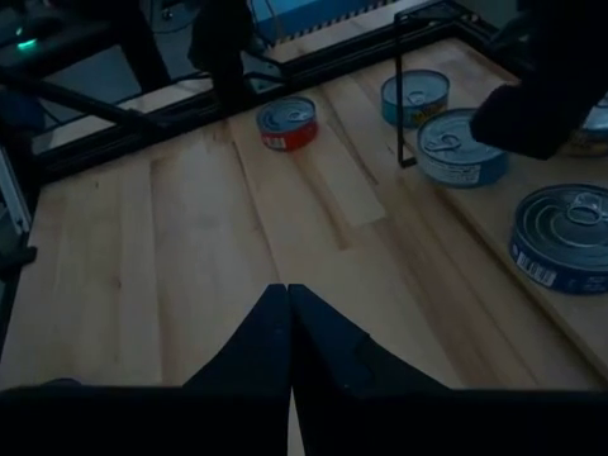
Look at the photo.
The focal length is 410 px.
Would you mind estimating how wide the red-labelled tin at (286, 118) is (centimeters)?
~8.1 cm.
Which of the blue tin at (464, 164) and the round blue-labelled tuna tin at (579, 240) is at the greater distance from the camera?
The blue tin.
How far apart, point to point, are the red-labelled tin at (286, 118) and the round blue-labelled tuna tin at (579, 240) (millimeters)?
~377 mm.
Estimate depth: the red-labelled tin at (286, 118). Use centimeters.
~58.2 cm.
